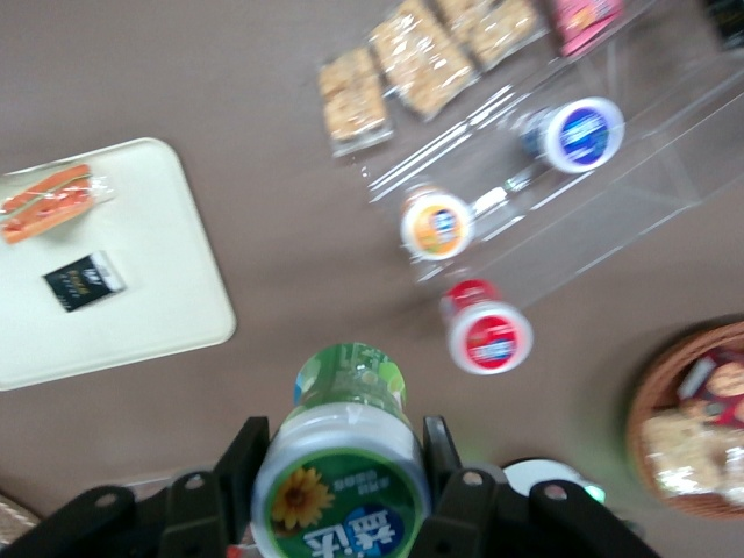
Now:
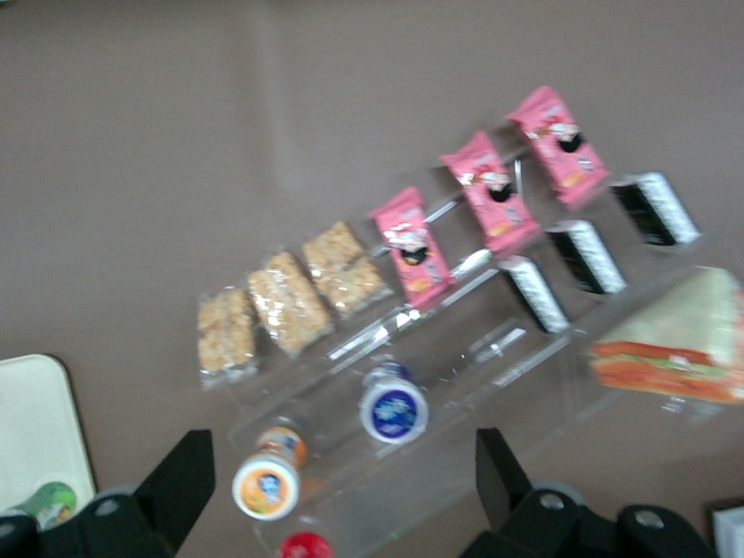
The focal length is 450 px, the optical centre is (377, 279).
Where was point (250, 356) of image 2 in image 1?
[383, 118]
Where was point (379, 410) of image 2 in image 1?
[566, 135]
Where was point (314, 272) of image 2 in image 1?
[452, 16]
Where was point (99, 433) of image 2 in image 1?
[218, 222]
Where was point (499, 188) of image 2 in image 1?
out of view
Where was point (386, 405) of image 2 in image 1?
[574, 126]
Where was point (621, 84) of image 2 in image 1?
out of view
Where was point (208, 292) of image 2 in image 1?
[326, 56]
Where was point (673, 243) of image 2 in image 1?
out of view
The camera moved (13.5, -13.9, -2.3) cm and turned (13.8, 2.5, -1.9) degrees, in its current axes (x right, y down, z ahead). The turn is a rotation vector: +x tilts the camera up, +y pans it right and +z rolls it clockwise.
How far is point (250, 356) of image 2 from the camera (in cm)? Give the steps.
Match in image 1: (383, 118)
Lens distortion: small
Without the rotation = (383, 118) rotated by (-13.8, -2.5, 1.9) degrees = (367, 233)
Disparity in y = 233 − 356 = -123 px
Pixels from centre = 233 − 279 = -46 px
Depth = (focal length × move down − pixels from centre × move ahead) / disparity = (450 × (-13.9) − (-46) × (-2.3)) / (-123) = (-6255 − 105.8) / (-123) = -6360.8 / (-123) = 51.7 cm
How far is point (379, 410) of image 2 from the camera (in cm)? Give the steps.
Match in image 1: (566, 135)
Lens distortion: small
Without the rotation = (566, 135) rotated by (-13.8, -2.5, 1.9) degrees = (538, 255)
Disparity in x = 538 − 379 = 159 px
Pixels from centre = 538 − 377 = 161 px
Depth = (focal length × move right − pixels from centre × move ahead) / disparity = (450 × 13.5 − 161 × (-2.3)) / 159 = (6075 − (-370.3)) / 159 = 6445.3 / 159 = 40.5 cm
